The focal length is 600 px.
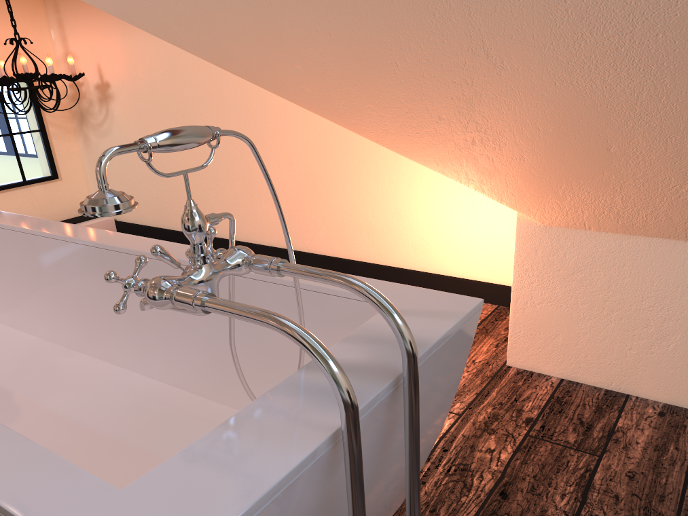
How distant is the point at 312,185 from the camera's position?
3.11m

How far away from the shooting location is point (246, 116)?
3211mm

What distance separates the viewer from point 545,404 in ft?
6.42

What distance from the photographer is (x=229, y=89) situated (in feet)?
10.6

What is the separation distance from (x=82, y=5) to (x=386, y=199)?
89.4 inches

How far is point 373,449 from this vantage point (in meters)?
0.92

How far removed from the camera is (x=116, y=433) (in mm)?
1415

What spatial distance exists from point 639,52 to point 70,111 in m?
3.73

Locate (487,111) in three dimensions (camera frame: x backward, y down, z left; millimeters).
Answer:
(-1611, -389, -380)

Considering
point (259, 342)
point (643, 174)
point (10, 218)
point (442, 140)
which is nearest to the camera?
point (259, 342)

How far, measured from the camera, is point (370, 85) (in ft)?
5.64

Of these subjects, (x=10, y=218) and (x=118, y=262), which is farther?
(x=10, y=218)

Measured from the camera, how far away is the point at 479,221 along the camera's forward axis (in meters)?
2.66

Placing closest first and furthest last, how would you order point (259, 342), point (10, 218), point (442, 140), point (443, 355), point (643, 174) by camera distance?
point (443, 355), point (259, 342), point (643, 174), point (442, 140), point (10, 218)

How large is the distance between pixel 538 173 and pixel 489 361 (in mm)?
807

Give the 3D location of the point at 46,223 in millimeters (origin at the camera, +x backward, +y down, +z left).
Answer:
(-1869, -108, 921)

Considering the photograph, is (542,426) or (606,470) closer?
(606,470)

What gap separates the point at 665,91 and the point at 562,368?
106cm

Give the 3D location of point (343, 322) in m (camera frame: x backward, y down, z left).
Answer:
(-1.24, 0.13, 0.00)

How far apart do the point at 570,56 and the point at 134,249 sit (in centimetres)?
115

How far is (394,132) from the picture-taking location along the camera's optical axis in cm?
185

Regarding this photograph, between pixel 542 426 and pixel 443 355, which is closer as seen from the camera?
pixel 443 355

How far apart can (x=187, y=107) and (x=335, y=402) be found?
294 cm
